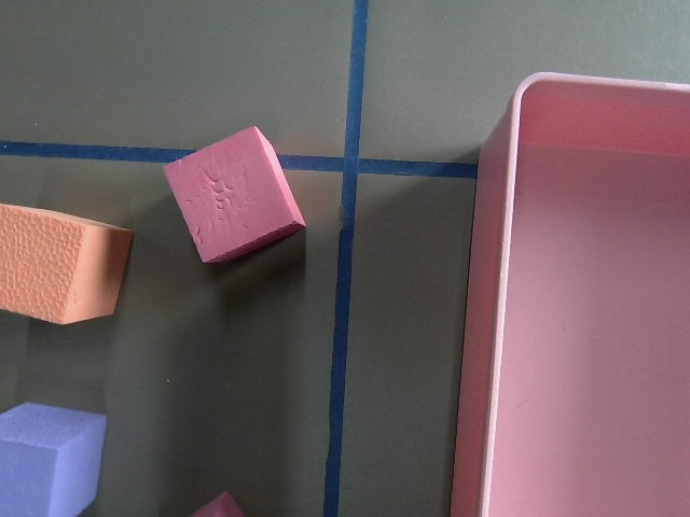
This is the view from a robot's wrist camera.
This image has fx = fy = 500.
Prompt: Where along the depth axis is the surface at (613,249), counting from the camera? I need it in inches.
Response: About 13.4 inches.

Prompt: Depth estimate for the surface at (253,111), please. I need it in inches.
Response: Close to 13.7 inches.

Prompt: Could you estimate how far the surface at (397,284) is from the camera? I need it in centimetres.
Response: 34.6 centimetres, roughly.

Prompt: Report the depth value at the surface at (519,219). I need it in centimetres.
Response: Somewhere near 34.1 centimetres.

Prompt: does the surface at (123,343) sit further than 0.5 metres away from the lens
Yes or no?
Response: no

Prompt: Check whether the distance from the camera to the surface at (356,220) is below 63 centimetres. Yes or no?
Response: yes

